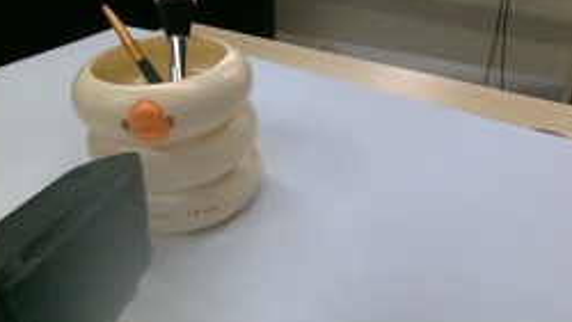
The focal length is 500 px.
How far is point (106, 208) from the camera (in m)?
0.074
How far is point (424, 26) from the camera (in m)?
1.615
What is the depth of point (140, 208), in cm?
8.4
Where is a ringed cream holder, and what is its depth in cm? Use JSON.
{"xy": [184, 122], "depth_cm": 26.0}
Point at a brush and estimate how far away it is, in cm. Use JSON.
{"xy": [177, 1], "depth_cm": 30.8}
